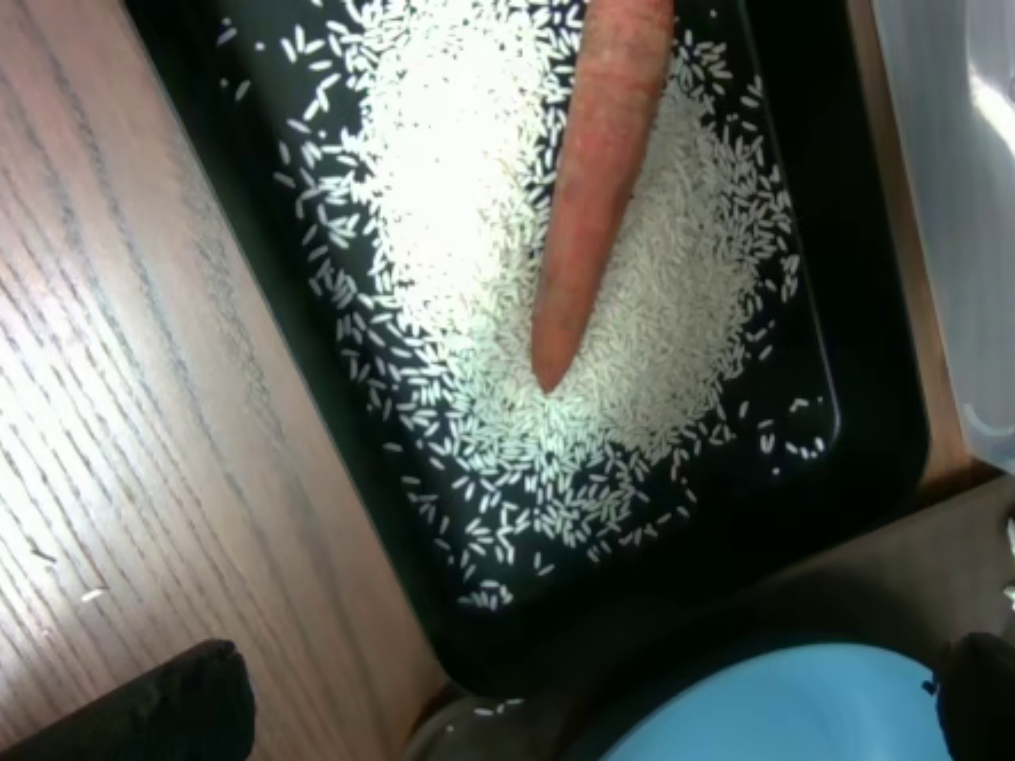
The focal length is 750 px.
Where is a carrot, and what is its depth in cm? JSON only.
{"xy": [622, 65], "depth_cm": 21.5}
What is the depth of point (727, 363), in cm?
27.8
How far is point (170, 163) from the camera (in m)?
0.212
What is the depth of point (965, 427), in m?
0.321
